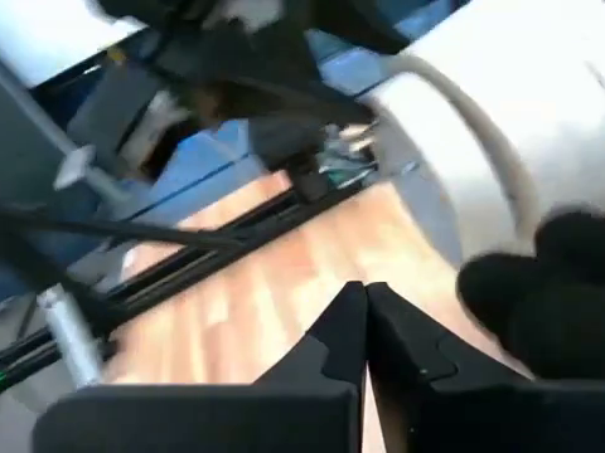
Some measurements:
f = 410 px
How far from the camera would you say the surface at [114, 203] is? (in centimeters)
173.9 centimeters.
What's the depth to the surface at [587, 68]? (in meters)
0.135 meters.
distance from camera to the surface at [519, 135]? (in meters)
0.140 meters.
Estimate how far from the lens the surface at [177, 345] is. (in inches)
20.8 inches.
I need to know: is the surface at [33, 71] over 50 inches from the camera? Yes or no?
Yes.
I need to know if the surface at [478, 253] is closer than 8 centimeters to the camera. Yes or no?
No.
